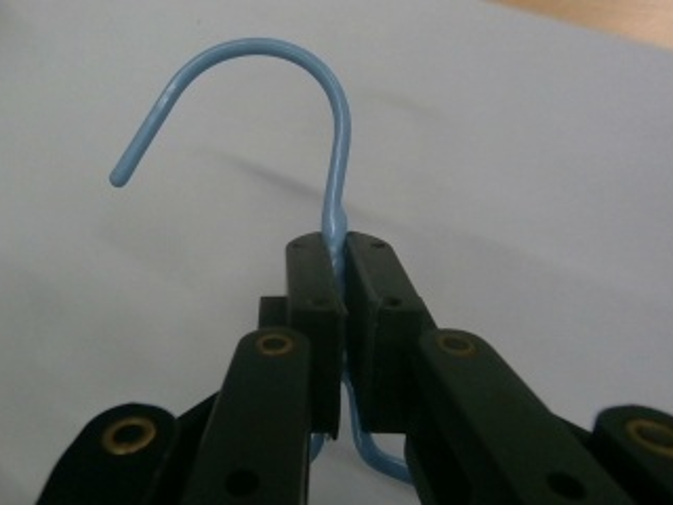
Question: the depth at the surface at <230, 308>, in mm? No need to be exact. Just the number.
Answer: 146

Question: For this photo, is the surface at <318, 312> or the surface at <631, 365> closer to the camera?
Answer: surface at <318, 312>

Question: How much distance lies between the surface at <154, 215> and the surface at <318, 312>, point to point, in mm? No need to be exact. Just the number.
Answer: 108

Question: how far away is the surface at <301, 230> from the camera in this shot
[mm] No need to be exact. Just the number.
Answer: 154

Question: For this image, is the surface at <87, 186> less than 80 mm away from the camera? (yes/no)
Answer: no

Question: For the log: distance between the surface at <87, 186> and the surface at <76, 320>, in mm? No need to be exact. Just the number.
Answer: 54

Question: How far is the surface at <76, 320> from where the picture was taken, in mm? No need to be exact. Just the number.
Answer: 148

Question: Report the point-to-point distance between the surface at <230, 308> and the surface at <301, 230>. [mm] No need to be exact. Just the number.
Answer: 35

